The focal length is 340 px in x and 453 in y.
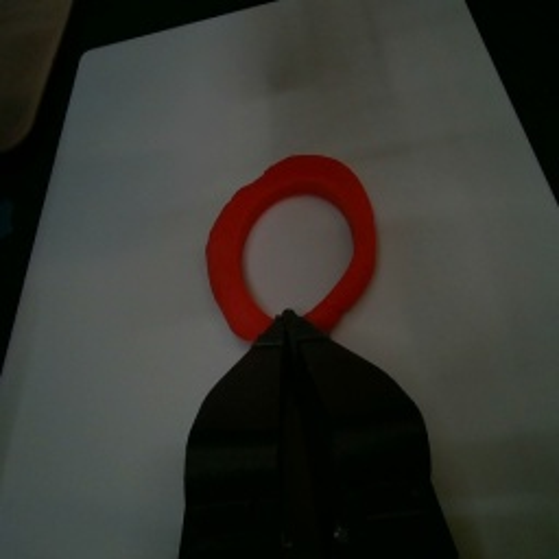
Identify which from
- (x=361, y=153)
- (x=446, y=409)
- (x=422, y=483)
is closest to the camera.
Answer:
(x=422, y=483)

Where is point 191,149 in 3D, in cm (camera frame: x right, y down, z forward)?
(-4.8, -5.3, 18.0)

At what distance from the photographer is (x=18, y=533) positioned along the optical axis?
0.412ft

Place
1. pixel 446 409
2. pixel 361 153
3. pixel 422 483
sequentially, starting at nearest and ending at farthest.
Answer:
pixel 422 483
pixel 446 409
pixel 361 153

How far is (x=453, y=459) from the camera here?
0.115 metres

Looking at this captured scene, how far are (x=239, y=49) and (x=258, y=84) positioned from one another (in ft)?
0.091

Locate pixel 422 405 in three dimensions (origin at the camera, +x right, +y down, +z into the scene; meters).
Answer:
(0.051, 0.033, 0.122)

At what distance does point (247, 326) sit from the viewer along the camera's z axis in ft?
0.443

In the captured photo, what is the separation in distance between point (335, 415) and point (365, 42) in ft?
0.564

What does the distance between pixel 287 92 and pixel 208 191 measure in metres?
0.060

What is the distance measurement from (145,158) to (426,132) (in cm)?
14.5

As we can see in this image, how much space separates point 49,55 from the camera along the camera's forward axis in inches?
8.94

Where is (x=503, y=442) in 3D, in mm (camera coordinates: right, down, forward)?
(75, 40, 115)

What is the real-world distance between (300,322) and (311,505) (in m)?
0.050

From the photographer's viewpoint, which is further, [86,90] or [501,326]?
[86,90]

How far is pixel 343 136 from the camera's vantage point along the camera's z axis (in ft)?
0.554

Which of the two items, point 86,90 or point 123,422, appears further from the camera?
point 86,90

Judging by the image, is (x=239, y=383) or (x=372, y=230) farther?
(x=372, y=230)

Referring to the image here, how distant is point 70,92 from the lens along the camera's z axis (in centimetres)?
21.2

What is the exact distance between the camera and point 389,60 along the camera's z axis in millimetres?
183

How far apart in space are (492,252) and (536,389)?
0.043 metres

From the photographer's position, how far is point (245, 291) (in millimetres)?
141

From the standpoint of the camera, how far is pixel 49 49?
0.230 meters
